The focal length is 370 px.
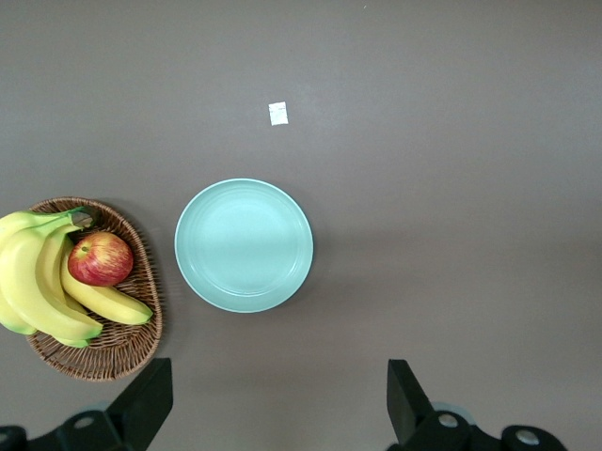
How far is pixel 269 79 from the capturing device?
0.509m

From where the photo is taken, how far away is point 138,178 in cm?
53.0

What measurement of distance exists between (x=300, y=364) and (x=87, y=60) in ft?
1.790

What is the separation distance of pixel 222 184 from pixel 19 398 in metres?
0.491

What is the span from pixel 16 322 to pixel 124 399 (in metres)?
0.462

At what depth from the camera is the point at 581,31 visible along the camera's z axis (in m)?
0.503

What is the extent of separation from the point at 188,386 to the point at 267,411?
5.31 inches

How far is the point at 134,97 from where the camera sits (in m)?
0.511

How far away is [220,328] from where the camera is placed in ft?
1.872

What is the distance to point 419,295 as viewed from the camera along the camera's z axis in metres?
0.566

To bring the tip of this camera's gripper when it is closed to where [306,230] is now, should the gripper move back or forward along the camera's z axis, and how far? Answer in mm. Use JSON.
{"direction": "forward", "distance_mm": 360}

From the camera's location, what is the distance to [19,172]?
52.6cm

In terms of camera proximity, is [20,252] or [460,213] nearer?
[20,252]

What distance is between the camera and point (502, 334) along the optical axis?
22.79 inches

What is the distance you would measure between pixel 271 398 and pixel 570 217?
0.546 metres

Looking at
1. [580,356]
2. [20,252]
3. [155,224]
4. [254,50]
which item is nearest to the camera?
[20,252]

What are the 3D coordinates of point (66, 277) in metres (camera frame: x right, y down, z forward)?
(-0.323, 0.065, 0.491)

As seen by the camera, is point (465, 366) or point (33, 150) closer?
point (33, 150)

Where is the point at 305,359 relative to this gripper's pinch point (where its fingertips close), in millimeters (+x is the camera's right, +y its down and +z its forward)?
(12, 145, 417)

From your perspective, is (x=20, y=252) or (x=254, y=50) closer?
(x=20, y=252)

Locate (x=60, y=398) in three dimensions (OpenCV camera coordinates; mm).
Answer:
(-397, 277, 590)

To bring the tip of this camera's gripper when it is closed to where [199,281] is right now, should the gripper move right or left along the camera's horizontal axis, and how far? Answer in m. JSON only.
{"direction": "left", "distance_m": 0.144}

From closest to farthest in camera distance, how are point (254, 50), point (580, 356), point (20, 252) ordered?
1. point (20, 252)
2. point (254, 50)
3. point (580, 356)

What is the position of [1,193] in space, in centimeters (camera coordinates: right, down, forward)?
(-44.4, -5.4, 53.1)

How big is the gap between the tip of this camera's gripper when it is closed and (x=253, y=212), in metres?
0.389

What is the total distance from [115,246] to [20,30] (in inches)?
12.76

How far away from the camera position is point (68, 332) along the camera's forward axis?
47.3 cm
